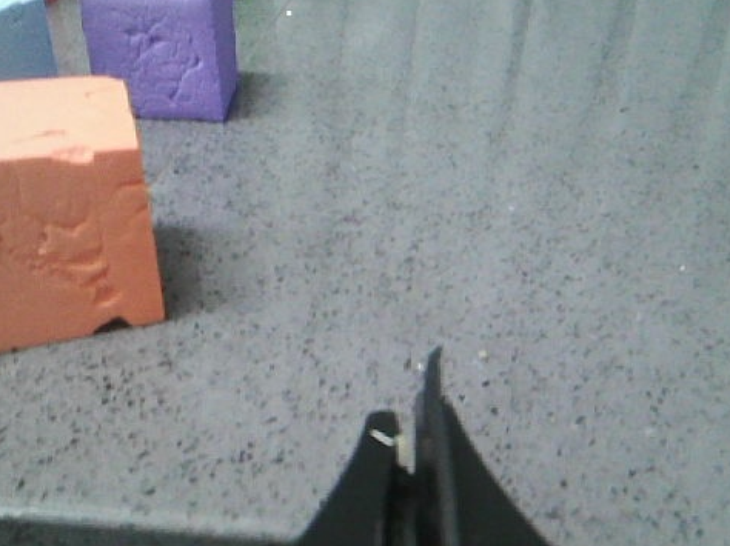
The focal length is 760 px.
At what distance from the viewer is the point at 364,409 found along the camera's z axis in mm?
210

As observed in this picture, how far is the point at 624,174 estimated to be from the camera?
0.337 m

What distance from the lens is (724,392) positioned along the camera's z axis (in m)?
0.219

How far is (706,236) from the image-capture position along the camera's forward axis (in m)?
0.293

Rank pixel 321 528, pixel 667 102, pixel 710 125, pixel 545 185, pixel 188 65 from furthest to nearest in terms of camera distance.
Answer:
pixel 667 102 → pixel 710 125 → pixel 188 65 → pixel 545 185 → pixel 321 528

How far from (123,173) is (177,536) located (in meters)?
0.096

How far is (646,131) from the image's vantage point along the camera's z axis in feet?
1.251

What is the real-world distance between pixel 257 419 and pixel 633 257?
154 millimetres

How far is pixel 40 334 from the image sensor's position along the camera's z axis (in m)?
0.228

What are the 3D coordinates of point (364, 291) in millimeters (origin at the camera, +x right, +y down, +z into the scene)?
(0, 6, 257)

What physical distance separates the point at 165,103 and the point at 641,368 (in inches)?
9.95

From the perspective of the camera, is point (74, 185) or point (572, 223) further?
point (572, 223)

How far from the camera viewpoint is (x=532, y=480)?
0.625 feet

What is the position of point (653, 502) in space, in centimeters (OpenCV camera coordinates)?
(7.1, 5.6, 18.5)

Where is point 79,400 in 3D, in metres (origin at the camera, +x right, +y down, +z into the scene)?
(-0.077, 0.035, 0.211)

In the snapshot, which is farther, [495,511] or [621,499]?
[621,499]

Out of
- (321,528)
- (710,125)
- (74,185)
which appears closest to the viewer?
(321,528)

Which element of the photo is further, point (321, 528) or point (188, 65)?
point (188, 65)

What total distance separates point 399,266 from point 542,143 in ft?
0.441

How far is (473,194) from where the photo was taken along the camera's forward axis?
318 millimetres

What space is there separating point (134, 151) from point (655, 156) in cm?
25.0

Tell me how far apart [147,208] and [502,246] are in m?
0.131

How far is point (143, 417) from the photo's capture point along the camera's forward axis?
207 mm
